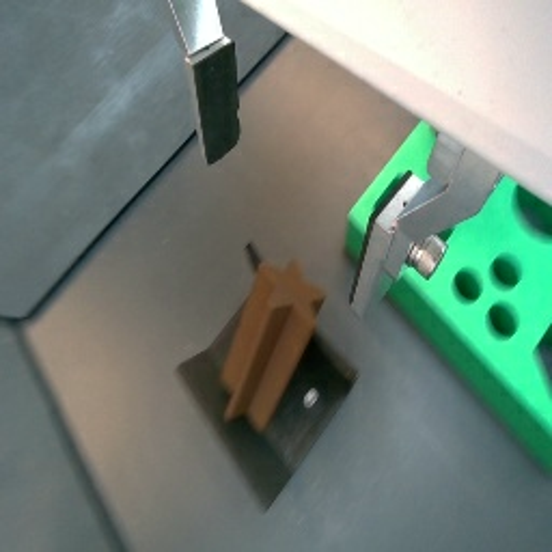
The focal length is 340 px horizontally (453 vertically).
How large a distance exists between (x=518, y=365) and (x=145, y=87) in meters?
0.414

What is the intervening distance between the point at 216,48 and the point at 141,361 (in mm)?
273

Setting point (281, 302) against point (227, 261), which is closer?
point (281, 302)

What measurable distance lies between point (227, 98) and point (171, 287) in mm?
243

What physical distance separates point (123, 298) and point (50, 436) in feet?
0.397

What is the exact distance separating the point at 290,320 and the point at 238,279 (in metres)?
0.129

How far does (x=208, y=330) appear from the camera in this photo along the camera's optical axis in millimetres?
347

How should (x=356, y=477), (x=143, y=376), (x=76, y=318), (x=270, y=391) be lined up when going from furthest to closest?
(x=76, y=318), (x=143, y=376), (x=356, y=477), (x=270, y=391)

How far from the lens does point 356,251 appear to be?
1.091 ft

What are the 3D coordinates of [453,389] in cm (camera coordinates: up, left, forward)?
(-7.6, -16.5, 30.0)

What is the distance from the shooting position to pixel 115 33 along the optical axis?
36.4cm

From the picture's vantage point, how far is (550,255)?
271mm

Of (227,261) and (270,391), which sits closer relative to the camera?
(270,391)

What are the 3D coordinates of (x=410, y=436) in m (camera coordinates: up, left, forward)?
(-0.106, -0.124, 0.295)

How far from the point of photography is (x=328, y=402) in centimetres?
30.5

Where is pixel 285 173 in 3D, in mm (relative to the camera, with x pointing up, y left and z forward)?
(88, -18, 384)

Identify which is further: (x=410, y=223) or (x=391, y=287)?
(x=391, y=287)

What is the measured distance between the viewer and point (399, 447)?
29.4 cm

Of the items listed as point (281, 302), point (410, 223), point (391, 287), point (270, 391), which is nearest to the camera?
point (410, 223)

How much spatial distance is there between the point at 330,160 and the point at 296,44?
0.467 ft

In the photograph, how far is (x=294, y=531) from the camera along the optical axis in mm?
287

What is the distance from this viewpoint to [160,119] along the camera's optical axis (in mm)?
393

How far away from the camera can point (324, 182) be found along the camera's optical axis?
0.375m
